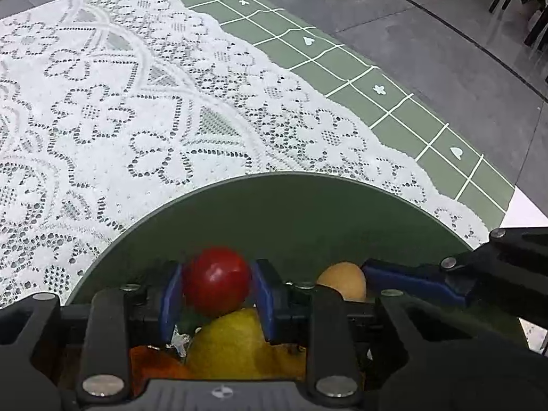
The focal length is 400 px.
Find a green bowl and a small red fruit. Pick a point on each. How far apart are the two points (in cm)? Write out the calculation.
Green bowl: at (305, 214), depth ≈ 18.0 cm
Small red fruit: at (218, 279), depth ≈ 14.9 cm
Difference across the image ≈ 4.5 cm
Depth difference = 18.0 − 14.9 = 3.1 cm
Straight-line distance = √(difference across the image² + depth difference²) = √(4.5² + 3.1²) = 5.5 cm
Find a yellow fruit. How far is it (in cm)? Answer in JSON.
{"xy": [236, 345], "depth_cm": 13.7}
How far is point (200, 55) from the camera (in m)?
0.364
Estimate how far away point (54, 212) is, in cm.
23.4
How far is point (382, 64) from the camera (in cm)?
122.5
